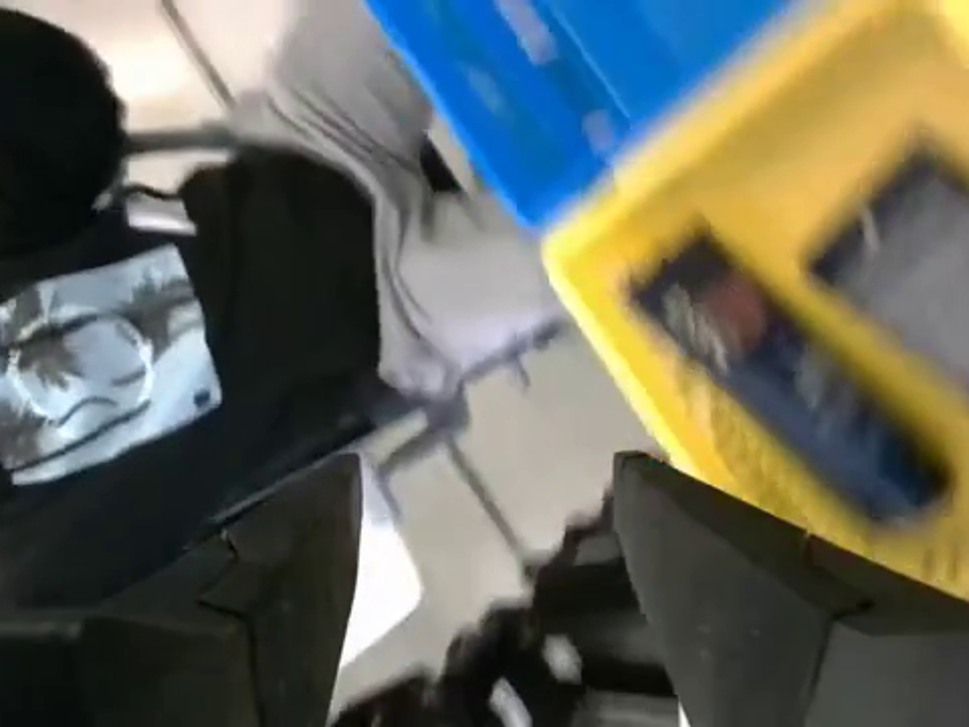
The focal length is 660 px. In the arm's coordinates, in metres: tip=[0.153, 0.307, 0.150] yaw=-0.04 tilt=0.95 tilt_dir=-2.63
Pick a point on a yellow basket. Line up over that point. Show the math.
Yellow basket: pixel (879, 77)
Spot straight below the gripper: (866, 201)
Offset right in the picture ≈ -0.010 m
Offset up in the picture ≈ 0.030 m
Picture right, in the arm's axes = (cos(yaw), sin(yaw)) = (cos(-0.04), sin(-0.04)) = (0.999, -0.040)
Picture up, in the arm's axes = (-sin(yaw), cos(yaw)) = (0.040, 0.999)
Move = offset right × picture right + offset up × picture up = -0.010 × (0.999, -0.040) + 0.030 × (0.040, 0.999) = (-0.009, 0.030) m
New position = tip + move = (0.153, 0.307) + (-0.009, 0.030) = (0.144, 0.337) m
Distance to move = √((-0.009)² + 0.030²) = 0.031 m
Lined up before the move (within 0.02 m)? 0.031 ≥ 0.02, so no
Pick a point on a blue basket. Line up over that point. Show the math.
Blue basket: pixel (552, 73)
Spot straight below the gripper: (866, 201)
Offset right in the picture ≈ -0.105 m
Offset up in the picture ≈ 0.002 m
Picture right, in the arm's axes = (cos(yaw), sin(yaw)) = (cos(-0.04), sin(-0.04)) = (0.999, -0.040)
Picture up, in the arm's axes = (-sin(yaw), cos(yaw)) = (0.040, 0.999)
Move = offset right × picture right + offset up × picture up = -0.105 × (0.999, -0.040) + 0.002 × (0.040, 0.999) = (-0.105, 0.006) m
New position = tip + move = (0.153, 0.307) + (-0.105, 0.006) = (0.048, 0.313) m
Distance to move = √((-0.105)² + 0.006²) = 0.105 m
Lined up before the move (within 0.02 m)? 0.105 ≥ 0.02, so no
